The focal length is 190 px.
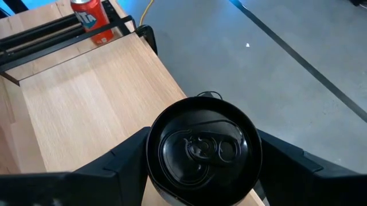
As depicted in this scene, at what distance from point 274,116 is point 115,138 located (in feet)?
4.408

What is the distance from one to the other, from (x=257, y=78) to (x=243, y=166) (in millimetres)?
1545

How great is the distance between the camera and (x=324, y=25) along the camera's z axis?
1.809m

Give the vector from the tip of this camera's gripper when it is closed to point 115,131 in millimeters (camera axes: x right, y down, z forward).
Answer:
(-107, 20, 139)

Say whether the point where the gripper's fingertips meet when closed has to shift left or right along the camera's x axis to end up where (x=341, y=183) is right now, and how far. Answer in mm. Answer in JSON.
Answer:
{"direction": "right", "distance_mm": 31}

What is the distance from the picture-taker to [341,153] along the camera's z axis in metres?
1.251

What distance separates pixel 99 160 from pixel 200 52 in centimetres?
163.5

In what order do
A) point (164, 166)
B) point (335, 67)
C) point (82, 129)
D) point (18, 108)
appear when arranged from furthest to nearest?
point (335, 67)
point (18, 108)
point (82, 129)
point (164, 166)

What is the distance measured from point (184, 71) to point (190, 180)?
147.8 centimetres

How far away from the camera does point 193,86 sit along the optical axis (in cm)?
146.9

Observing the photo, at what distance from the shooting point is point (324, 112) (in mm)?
1388

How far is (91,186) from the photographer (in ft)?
0.152

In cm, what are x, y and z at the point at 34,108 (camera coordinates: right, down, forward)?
(-21.7, 0.9, 26.1)

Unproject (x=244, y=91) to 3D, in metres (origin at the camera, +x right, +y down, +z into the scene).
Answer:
(0.451, -0.090, 1.456)

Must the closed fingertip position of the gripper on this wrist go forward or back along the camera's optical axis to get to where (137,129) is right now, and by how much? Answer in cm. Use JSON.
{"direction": "forward", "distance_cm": 14.1}

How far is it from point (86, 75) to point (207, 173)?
0.901 feet

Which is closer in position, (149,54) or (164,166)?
(164,166)

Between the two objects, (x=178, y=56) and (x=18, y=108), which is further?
(x=178, y=56)

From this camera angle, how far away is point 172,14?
1.822 meters

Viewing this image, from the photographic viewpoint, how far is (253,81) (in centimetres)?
149.8

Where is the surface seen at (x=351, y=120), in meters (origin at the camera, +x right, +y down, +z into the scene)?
(1.218, 0.132, 1.362)

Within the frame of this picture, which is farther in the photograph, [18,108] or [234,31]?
[234,31]

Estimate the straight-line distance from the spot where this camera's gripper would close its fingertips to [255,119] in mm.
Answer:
1335

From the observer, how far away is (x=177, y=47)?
1641mm

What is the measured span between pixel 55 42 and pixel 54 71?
275mm

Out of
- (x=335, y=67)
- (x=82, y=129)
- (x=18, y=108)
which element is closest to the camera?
(x=82, y=129)

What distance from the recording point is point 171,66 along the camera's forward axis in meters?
1.550
